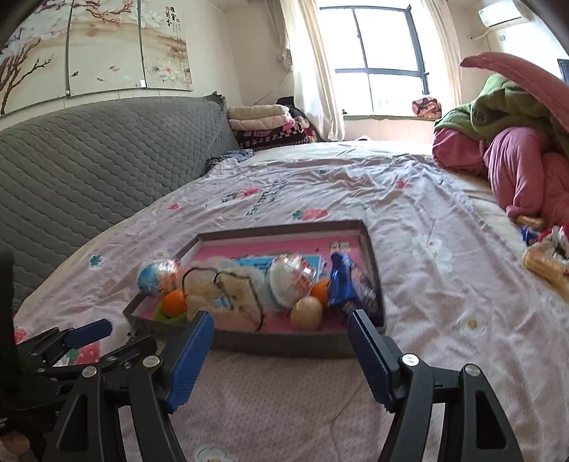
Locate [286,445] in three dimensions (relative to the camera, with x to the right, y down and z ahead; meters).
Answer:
(0.002, 0.150, 0.112)

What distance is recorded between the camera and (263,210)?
1.800 ft

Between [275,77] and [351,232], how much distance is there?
108.87 inches

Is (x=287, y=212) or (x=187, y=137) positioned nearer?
(x=287, y=212)

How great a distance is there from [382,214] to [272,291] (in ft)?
1.018

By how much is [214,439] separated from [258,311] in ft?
0.417

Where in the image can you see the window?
[379,44]

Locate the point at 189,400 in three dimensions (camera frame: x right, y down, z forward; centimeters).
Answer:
(-8.5, 14.7, 15.2)

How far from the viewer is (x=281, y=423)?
0.128 m

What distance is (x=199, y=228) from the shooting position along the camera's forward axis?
501 mm

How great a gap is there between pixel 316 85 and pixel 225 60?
113.2cm

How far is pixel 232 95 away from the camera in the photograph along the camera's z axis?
2.360m

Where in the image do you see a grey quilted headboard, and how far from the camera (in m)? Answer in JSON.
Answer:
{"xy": [95, 158], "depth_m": 0.657}

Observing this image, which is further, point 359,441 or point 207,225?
point 207,225

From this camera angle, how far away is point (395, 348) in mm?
76

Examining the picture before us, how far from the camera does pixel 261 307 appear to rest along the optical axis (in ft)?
0.701

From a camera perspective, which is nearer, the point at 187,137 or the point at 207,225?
the point at 207,225

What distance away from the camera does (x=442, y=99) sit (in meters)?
2.025

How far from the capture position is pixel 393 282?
25.5 centimetres
